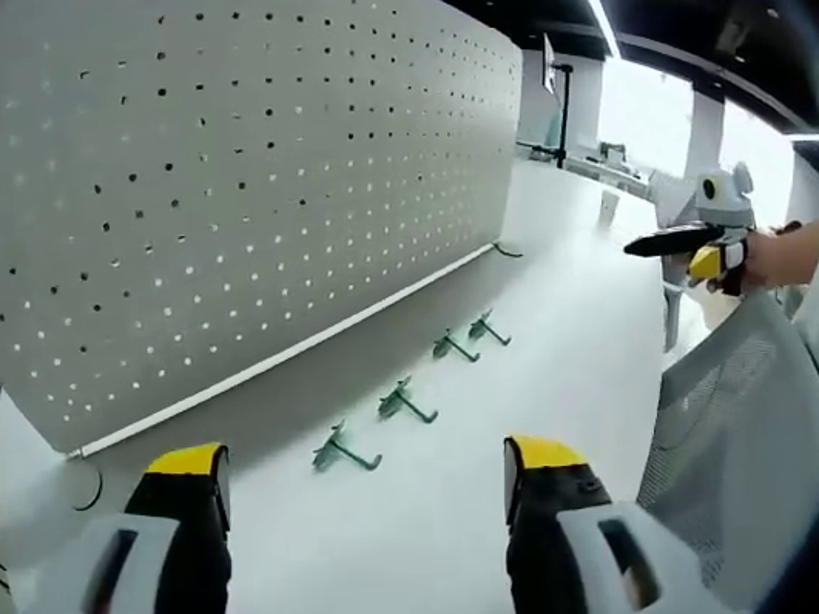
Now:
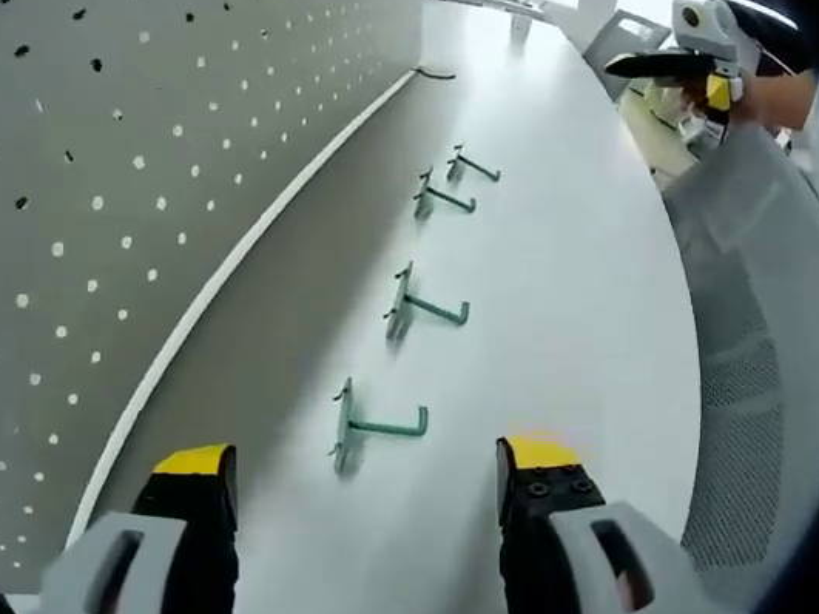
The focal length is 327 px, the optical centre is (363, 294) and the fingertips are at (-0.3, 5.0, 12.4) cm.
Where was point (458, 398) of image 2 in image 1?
[404, 461]
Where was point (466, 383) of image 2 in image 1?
[414, 455]
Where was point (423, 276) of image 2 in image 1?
[416, 390]
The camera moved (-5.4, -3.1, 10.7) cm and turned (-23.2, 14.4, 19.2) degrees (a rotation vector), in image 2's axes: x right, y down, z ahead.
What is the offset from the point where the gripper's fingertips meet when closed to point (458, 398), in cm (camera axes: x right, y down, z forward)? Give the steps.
In image 1: (404, 461)
Lens distortion: large, but it mostly cancels out here
Corrected for the turn = (404, 461) rotated by (23.2, -14.4, -19.2) degrees = (348, 310)
Shift in x = 348 - 458 = -110 px
Pixels from centre = 348 - 363 = -15 px
Depth = (focal length * move right - pixels from centre * move ahead) / shift = (327 * (-5.4) - (-15) * 10.7) / (-110) = (-1765.8 - (-160.5)) / (-110) = -1605.3 / (-110) = 14.6 cm
Right of the camera ≈ 4.5 cm
Down from the camera ≈ 5.0 cm
From the fingertips = (right, down, depth) - fingertips = (4.5, 5.0, 14.6) - (-0.3, 5.0, 12.4) = (4.8, 0.0, 2.2) cm
If I closed now, would that point be between the fingertips? no
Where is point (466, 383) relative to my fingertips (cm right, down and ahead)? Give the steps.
In image 1: (414, 455)
Lens distortion: large, but it mostly cancels out here
Corrected for the turn = (414, 455) rotated by (23.2, -14.4, -19.2) degrees = (355, 302)
Shift in x = 355 - 466 = -111 px
Pixels from centre = 355 - 363 = -8 px
Depth = (focal length * move right - pixels from centre * move ahead) / shift = (327 * (-5.4) - (-8) * 10.7) / (-111) = (-1765.8 - (-85.6)) / (-111) = -1680.2 / (-111) = 15.1 cm
Right of the camera ≈ 5.1 cm
Down from the camera ≈ 4.4 cm
From the fingertips = (right, down, depth) - fingertips = (5.1, 4.4, 15.1) - (-0.3, 5.0, 12.4) = (5.4, -0.6, 2.7) cm
If I closed now, would that point be between the fingertips? no
